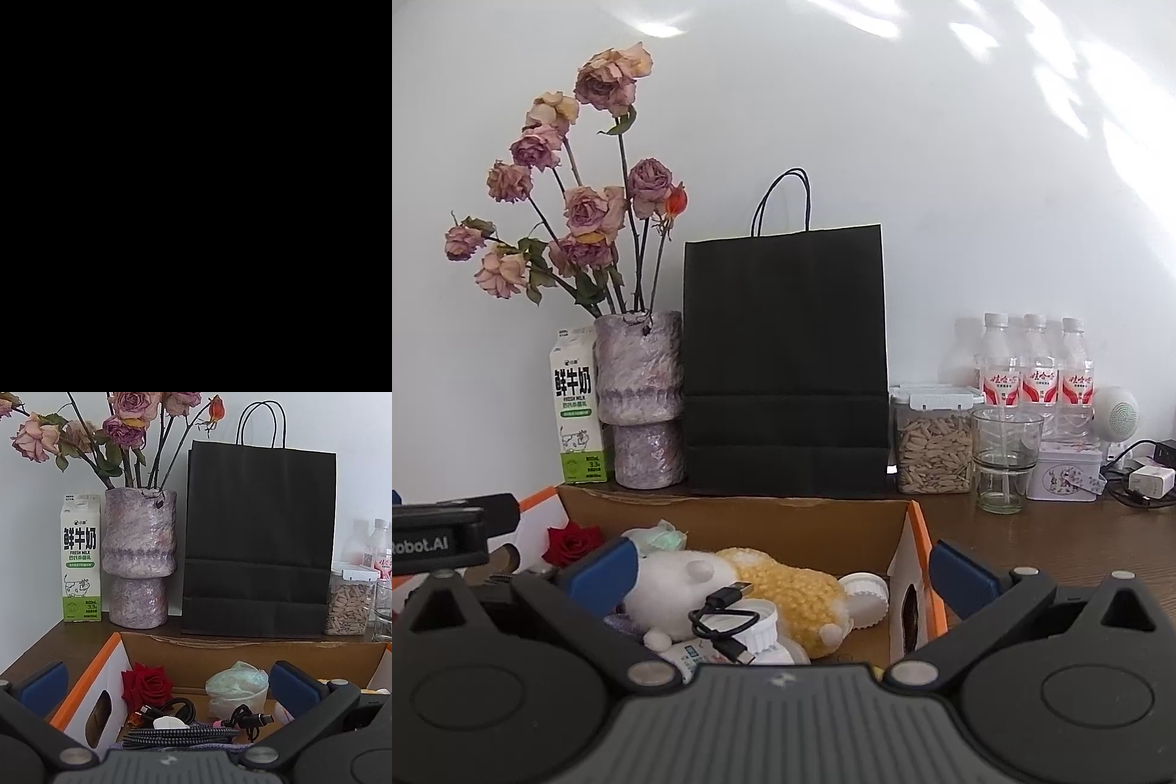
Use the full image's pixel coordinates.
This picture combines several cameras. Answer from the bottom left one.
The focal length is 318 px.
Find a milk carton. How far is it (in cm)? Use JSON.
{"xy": [82, 560], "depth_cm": 55.1}
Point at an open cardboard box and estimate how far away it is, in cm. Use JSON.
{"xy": [258, 654], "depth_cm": 33.3}
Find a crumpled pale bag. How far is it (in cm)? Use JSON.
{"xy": [238, 686], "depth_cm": 27.2}
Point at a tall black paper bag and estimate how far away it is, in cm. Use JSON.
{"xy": [260, 539], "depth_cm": 50.6}
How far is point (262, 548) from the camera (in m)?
0.508
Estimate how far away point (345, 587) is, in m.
0.506
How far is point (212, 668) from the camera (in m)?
0.343
